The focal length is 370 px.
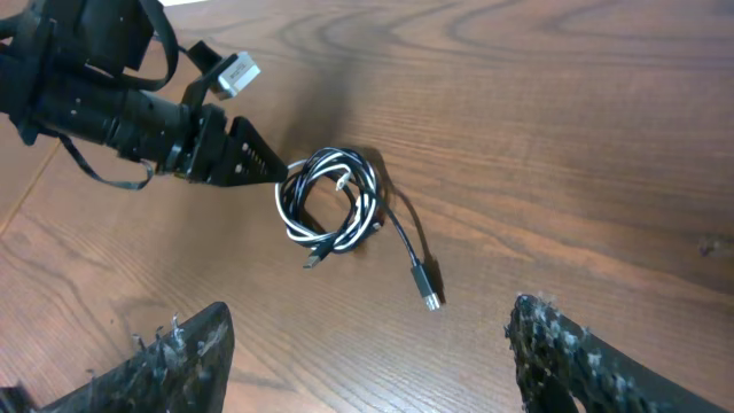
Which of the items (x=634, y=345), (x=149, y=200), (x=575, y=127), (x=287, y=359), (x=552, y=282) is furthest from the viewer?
(x=149, y=200)

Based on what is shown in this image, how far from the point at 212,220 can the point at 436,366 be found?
338 mm

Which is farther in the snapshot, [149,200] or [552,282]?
[149,200]

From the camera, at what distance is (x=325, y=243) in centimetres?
37.5

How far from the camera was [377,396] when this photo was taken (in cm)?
31.4

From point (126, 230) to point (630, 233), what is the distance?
0.639 metres

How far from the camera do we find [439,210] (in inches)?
13.94

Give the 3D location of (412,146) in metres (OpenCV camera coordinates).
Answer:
(0.052, -0.062, 0.396)

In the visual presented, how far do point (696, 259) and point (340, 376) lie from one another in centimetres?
28.9

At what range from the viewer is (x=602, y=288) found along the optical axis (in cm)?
27.3

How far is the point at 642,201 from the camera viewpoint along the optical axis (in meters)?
0.283

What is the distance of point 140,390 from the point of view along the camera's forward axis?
0.062m

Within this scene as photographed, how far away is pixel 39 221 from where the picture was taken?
71.2cm

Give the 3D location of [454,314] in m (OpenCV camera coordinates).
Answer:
(0.077, 0.092, 0.312)

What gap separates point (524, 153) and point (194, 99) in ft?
0.980

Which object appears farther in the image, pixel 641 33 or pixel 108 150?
pixel 108 150

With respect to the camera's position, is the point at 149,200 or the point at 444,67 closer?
the point at 444,67

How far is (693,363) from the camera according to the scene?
237 millimetres

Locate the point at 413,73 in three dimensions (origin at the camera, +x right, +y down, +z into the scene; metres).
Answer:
(0.058, -0.153, 0.434)

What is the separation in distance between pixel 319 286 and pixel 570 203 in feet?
0.799

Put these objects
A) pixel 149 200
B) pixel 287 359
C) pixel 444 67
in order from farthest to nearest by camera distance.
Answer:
1. pixel 149 200
2. pixel 444 67
3. pixel 287 359

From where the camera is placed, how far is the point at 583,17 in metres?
0.364

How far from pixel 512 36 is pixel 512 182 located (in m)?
0.172
